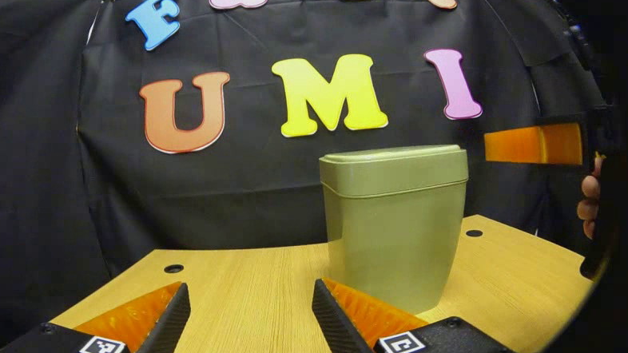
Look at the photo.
**Question:** At what distance from the camera does the spot at (389, 86) appear? Measure in inches. Round it. Leave out the unit.
**Answer:** 30

**Question:** Find the distance between the spot at (191, 336) and the camera. Measure in inches. Round it. Leave out the unit.
**Answer:** 11

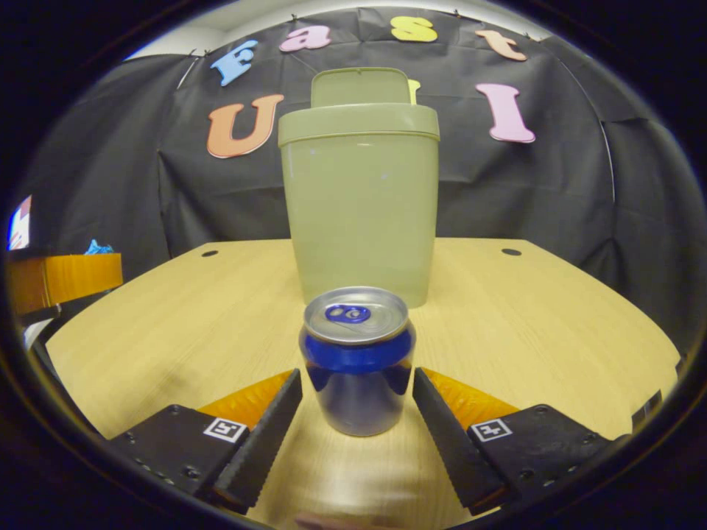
**Question:** At what distance from the camera does the spot at (177, 177) appear? Measure in inches. Round it. Leave out the unit.
**Answer:** 28

**Question:** Find the distance between the spot at (233, 199) and the camera. Measure in inches. Round it. Leave out the unit.
**Answer:** 30

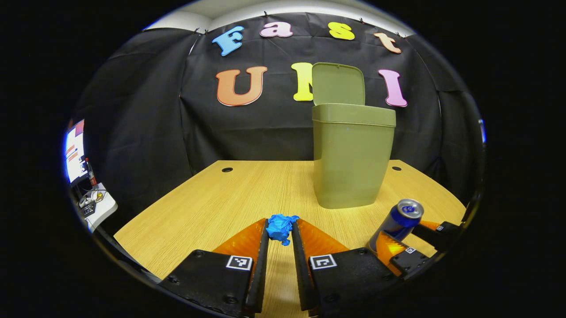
**Question:** At what distance from the camera does the spot at (351, 216) appear? Measure in inches. Round it. Leave out the unit.
**Answer:** 11

**Question:** Find the distance between the spot at (353, 205) and the camera. Measure in inches. Round it. Leave out the unit.
**Answer:** 13

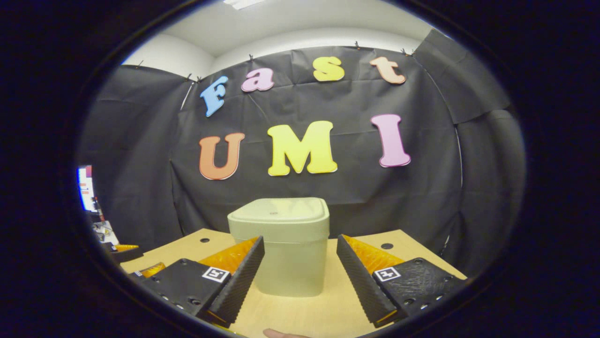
**Question:** At what distance from the camera does the spot at (342, 182) appear? Measure in inches. Round it. Leave out the unit.
**Answer:** 28

**Question:** Find the distance between the spot at (193, 131) and the camera. Measure in inches. Round it. Leave out the unit.
**Answer:** 31

